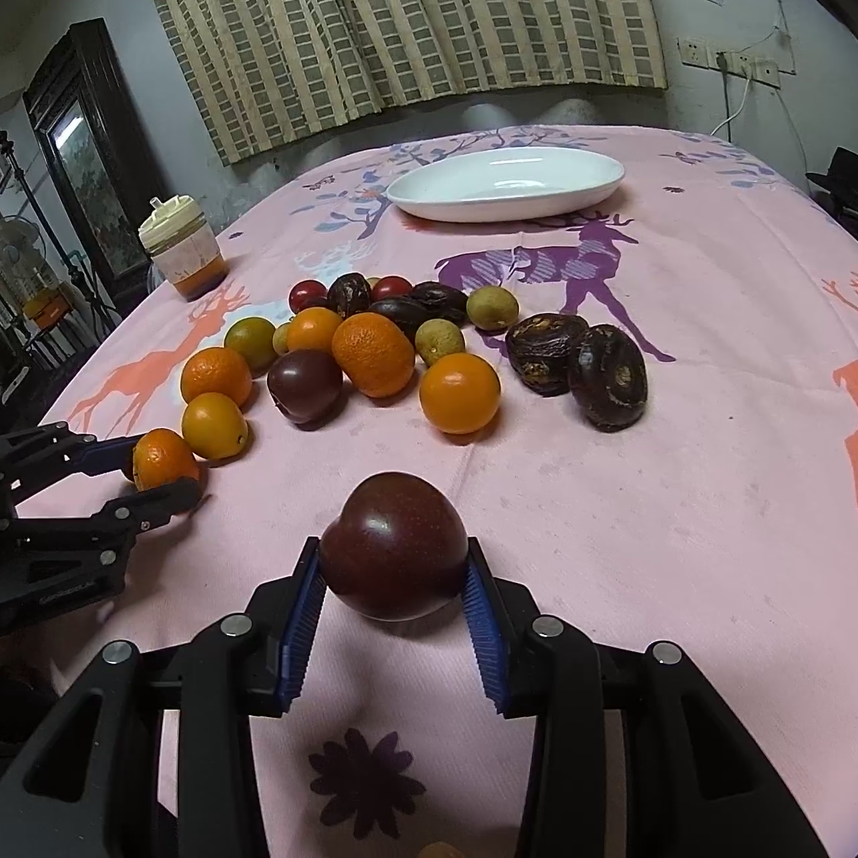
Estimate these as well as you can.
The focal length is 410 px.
Suppose the orange fruit at (x=459, y=386) is centered in the frame; which way should the camera turn to center the cream lid instead, left or right?
[A] left [B] right

[A] left

Suppose the cream lid leans over sideways onto the orange fruit at (x=459, y=386). Which side of the cream lid should be propped, left or right, camera's view?
[A] right [B] left

[A] right

In a camera coordinate system whose z axis points into the scene, would the cream lid sit at a lower z than the orange fruit at (x=459, y=386)?
[A] no [B] yes

[A] no

